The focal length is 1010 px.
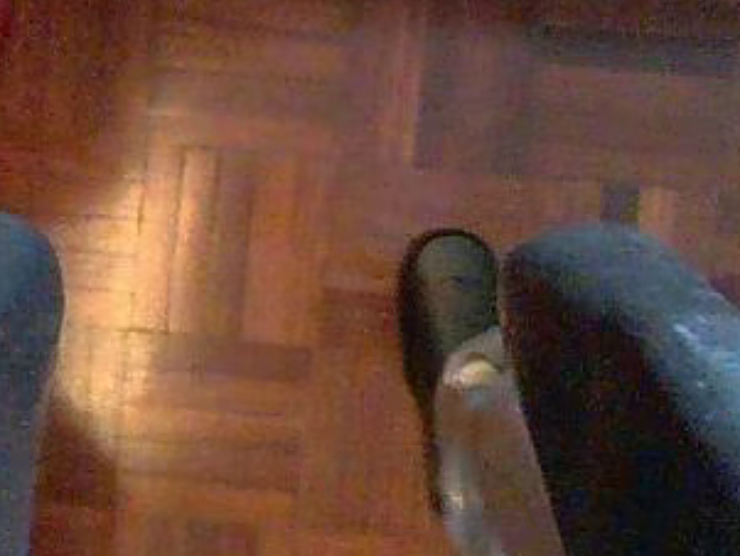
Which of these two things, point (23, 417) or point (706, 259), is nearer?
point (23, 417)

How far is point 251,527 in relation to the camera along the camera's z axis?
68.3cm

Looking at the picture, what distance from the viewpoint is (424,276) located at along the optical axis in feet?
2.122

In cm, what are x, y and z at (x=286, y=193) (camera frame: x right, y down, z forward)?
(-5.8, -5.7, 65.8)

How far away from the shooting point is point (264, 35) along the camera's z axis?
644 millimetres

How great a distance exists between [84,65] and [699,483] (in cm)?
61.9

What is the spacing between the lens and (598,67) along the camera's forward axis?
2.201ft

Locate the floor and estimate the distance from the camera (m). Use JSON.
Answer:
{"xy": [256, 434], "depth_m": 0.675}

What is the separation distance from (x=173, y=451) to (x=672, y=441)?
625mm

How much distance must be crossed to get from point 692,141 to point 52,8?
17.04 inches

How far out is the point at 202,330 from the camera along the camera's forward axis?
2.175 feet

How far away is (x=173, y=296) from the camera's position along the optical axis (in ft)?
2.157

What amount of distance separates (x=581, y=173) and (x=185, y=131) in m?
0.264

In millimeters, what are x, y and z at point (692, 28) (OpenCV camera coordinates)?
(207, -164, 676)

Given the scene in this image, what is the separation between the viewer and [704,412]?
0.238 ft

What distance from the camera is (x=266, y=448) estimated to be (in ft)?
2.222

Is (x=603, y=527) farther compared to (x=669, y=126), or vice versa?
(x=669, y=126)

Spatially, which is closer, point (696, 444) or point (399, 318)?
point (696, 444)
